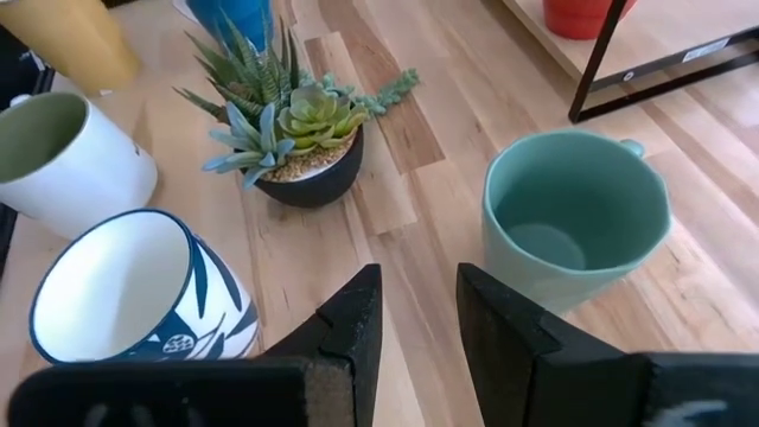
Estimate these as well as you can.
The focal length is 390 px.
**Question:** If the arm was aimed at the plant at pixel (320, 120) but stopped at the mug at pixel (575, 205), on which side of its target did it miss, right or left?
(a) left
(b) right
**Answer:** (b) right

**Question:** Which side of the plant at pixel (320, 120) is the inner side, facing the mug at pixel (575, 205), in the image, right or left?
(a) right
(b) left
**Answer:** (a) right

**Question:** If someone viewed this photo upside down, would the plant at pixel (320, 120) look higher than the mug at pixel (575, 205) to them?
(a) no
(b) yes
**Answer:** (a) no

